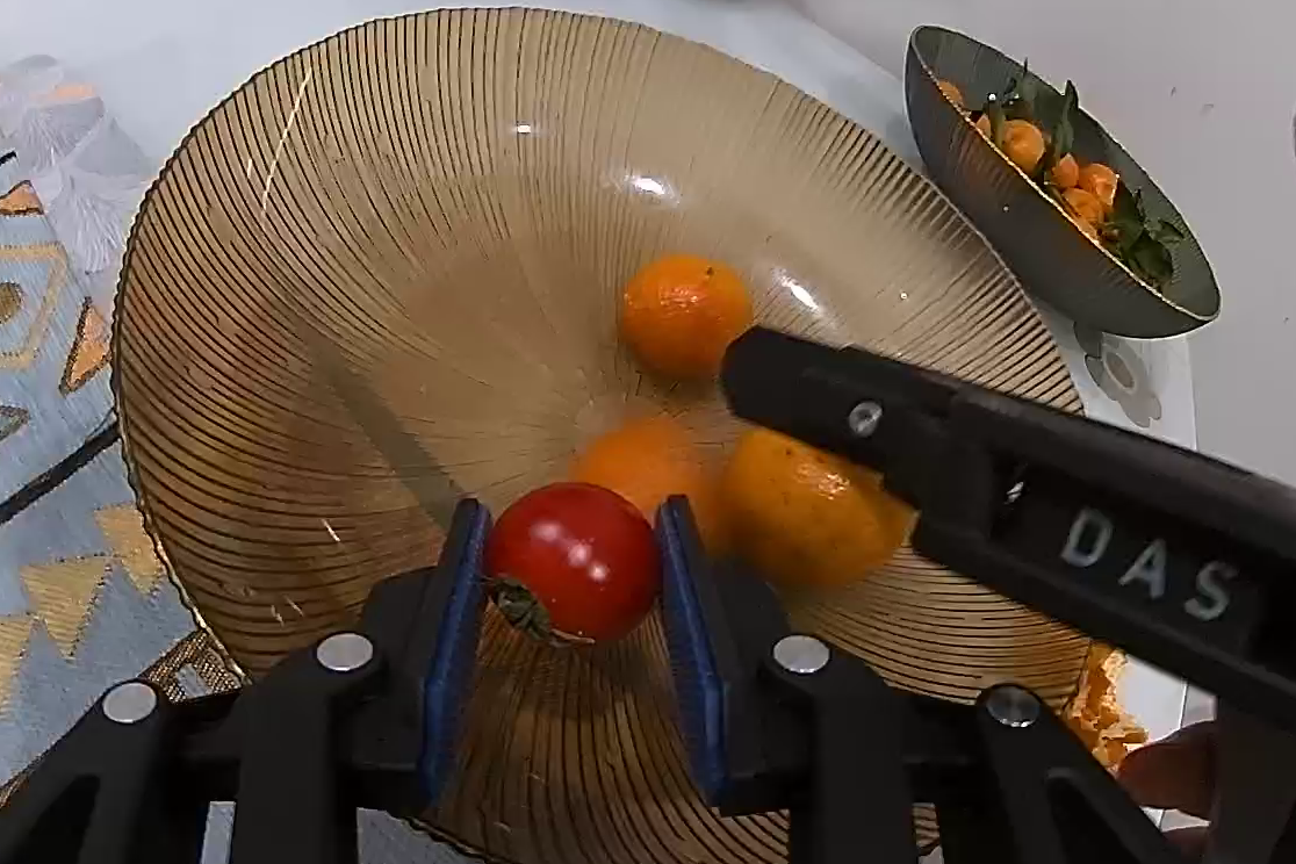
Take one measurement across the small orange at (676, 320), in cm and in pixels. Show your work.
Actual span ~ 4.1 cm
Edges: (646, 366), (717, 262)
Apparent span = sqrt((717 - 646)**2 + (366 - 262)**2) = 126 px
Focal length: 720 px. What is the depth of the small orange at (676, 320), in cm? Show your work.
Depth = focal length * actual span / apparent span = 720 * 4.1 / 126 = 23.4 cm
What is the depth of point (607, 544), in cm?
10.7
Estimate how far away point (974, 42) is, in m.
0.431
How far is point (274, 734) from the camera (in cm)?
6.2
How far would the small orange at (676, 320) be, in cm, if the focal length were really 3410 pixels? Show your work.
Depth = focal length * actual span / apparent span = 3410 * 4.1 / 126 = 111.0 cm
